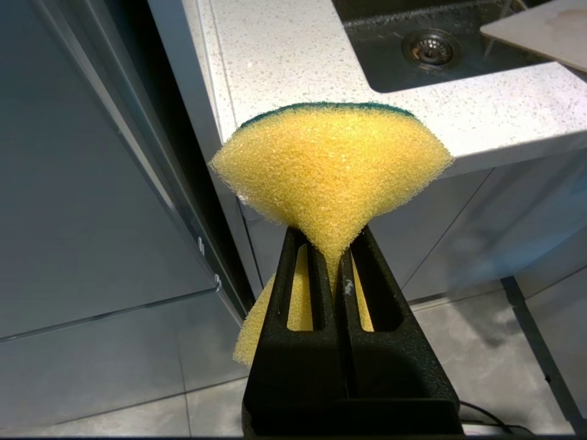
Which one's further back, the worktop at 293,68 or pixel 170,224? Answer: the worktop at 293,68
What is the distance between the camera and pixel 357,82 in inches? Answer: 16.2 inches
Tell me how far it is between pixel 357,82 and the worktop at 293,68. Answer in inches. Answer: 2.7 inches
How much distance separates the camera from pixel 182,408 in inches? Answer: 42.7 inches
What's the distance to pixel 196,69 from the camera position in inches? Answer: 9.7 inches
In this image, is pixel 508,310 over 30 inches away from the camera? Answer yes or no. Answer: yes
